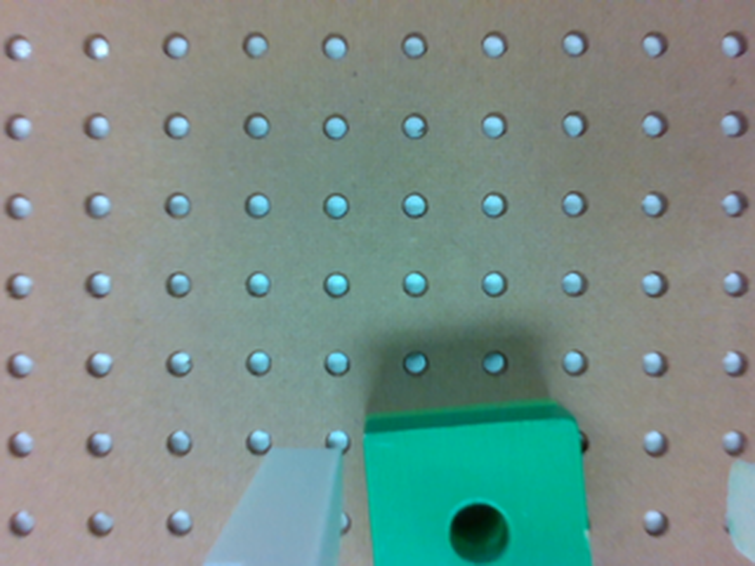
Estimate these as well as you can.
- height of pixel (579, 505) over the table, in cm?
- It's 3.3 cm up.
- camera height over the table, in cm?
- It's 23.2 cm up.
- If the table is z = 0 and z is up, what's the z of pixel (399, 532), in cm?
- Its height is 3.3 cm.
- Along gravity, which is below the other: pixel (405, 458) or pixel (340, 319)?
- It's pixel (340, 319).
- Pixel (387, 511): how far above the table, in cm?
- It's 3.3 cm up.
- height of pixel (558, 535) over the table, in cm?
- It's 3.3 cm up.
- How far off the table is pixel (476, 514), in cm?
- Its height is 1.6 cm.
